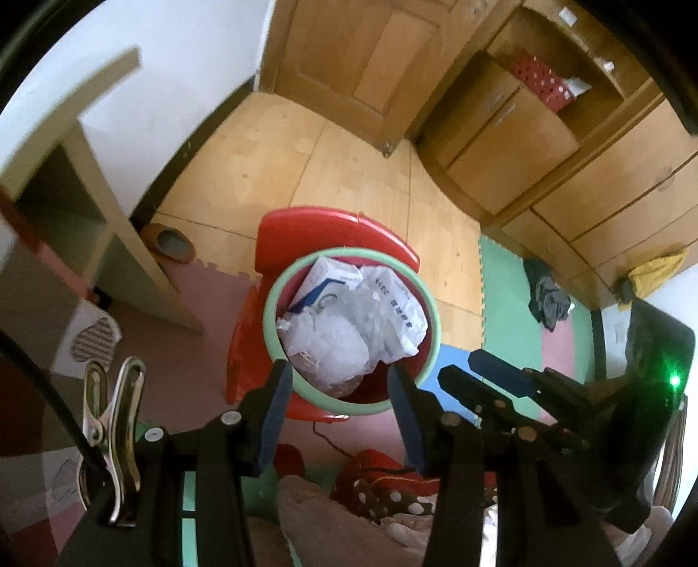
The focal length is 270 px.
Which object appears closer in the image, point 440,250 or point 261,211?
point 261,211

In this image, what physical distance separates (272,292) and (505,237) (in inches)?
53.14

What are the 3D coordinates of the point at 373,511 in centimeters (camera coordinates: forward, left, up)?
(38.5, -6.8, -40.6)

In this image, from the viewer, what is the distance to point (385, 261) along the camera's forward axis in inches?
15.92

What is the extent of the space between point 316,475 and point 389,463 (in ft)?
0.790

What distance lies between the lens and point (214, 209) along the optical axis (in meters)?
0.854

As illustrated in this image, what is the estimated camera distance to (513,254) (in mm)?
1292

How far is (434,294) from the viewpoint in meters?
1.020

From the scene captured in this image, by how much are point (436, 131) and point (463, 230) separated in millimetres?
541

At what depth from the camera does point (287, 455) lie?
0.670 metres

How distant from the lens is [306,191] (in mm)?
993

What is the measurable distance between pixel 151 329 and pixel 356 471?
703 millimetres

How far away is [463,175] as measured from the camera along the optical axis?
1.082m

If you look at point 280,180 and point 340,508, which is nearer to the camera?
point 340,508

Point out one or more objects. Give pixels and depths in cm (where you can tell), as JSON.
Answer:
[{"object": "carton", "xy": [325, 281], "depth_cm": 37.7}, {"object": "cabinets", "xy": [545, 144]}, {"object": "wooden floor", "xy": [306, 175], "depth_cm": 102.0}, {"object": "green indicator light", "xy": [675, 380]}]

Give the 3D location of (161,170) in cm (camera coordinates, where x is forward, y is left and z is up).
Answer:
(70.3, 61.3, 44.4)

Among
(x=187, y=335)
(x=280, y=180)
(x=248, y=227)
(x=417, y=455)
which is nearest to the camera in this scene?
(x=417, y=455)

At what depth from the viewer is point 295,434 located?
70.5 cm
